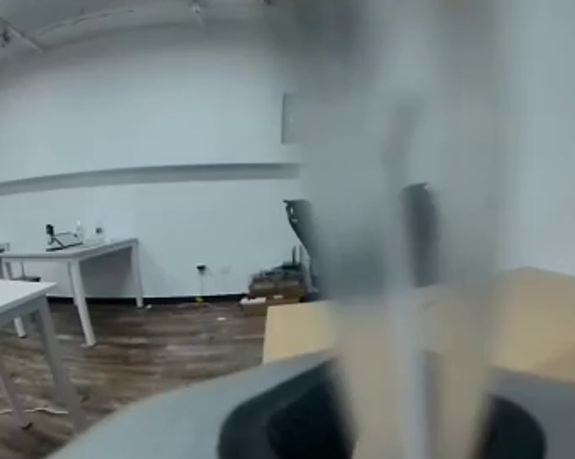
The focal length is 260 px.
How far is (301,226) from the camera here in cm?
199.9

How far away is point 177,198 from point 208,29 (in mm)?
1770

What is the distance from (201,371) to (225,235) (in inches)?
54.92

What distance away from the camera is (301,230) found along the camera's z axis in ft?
6.67

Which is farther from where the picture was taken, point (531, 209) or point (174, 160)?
point (174, 160)

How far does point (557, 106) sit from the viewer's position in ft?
1.72

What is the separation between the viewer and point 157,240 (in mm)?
2648

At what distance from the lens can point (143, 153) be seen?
2.50 meters

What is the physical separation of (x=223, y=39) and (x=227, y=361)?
2.89 meters

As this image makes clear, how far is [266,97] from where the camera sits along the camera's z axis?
2.46 m

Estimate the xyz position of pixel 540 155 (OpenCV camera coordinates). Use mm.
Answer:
(917, -284, 634)

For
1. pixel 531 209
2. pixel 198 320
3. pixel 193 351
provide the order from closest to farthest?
pixel 531 209, pixel 193 351, pixel 198 320

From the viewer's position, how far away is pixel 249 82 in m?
2.44

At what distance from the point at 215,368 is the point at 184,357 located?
271 mm

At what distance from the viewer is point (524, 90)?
0.65m

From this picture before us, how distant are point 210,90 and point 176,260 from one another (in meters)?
1.72

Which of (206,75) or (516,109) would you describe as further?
(206,75)

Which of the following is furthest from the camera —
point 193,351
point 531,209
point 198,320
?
point 198,320

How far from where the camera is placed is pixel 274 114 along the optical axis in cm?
247.9

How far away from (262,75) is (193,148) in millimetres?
998

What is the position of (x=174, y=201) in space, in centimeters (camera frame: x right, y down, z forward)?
(-114.3, -27.2, 261.6)

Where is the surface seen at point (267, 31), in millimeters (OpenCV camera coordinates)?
(-318, -2066, 2368)

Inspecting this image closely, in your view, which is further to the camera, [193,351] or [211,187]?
[211,187]
